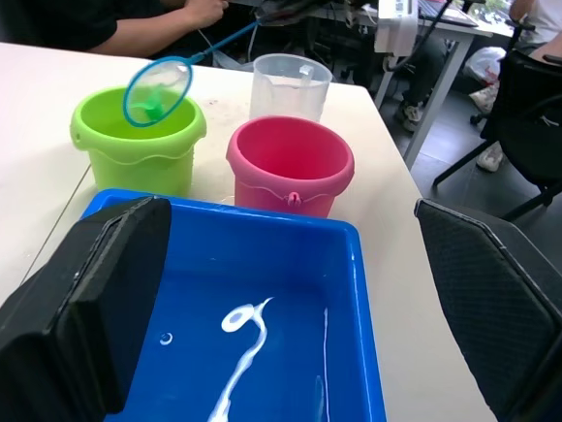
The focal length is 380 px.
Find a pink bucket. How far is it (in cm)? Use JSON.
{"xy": [317, 169], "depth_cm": 36.2}
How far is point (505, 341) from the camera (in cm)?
6.4
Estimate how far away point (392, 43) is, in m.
0.294
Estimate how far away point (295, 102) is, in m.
0.407
